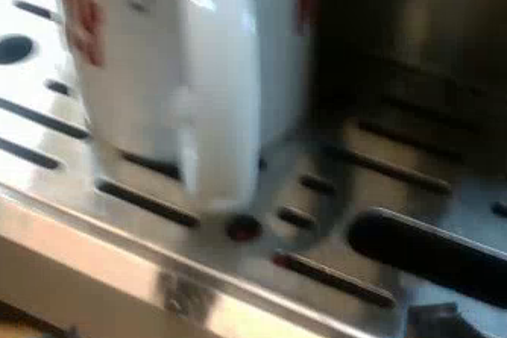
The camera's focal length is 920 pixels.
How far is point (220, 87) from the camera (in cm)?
21.4
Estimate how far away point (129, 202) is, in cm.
28.6
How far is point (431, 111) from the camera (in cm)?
31.3
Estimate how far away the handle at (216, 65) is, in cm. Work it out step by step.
Real span ≈ 1.8 cm
Edge pixels: (185, 67), (259, 64)
Apparent span = √((259 − 185)² + (67 − 64)²) = 74 px
Depth = focal length × real span ÷ apparent span = 920 × 1.8 ÷ 74 = 22.4 cm
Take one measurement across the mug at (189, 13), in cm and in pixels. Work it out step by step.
Real span ≈ 7.4 cm
Edge pixels: (64, 9), (313, 17)
Apparent span = √((313 − 64)² + (17 − 9)²) = 249 px
